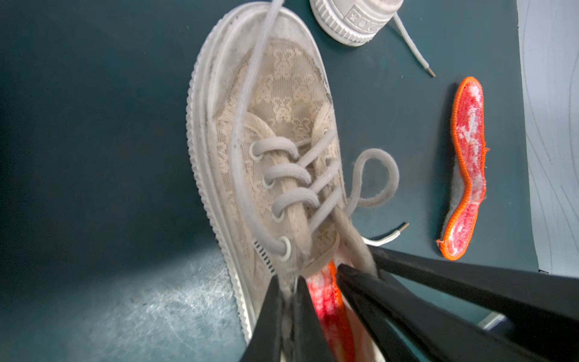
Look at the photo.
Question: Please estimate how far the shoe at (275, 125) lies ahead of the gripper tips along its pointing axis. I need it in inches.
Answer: 2.0 in

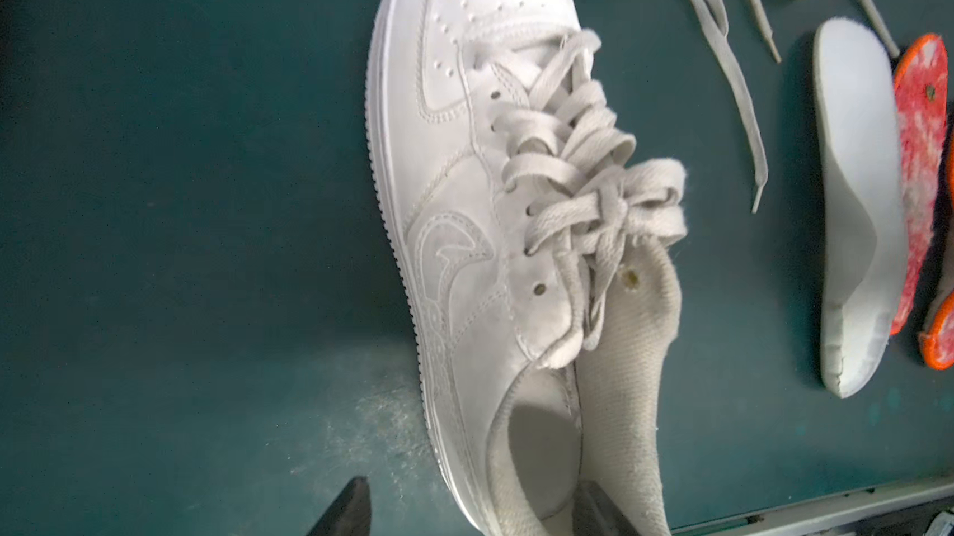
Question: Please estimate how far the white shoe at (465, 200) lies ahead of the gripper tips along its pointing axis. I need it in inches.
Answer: 3.2 in

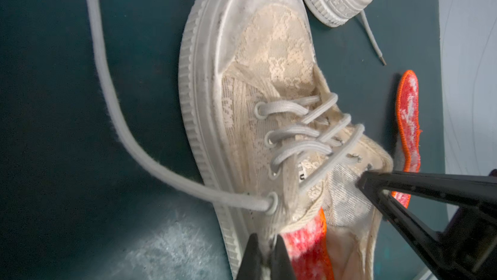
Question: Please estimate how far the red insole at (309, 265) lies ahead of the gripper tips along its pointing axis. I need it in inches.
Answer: 0.8 in

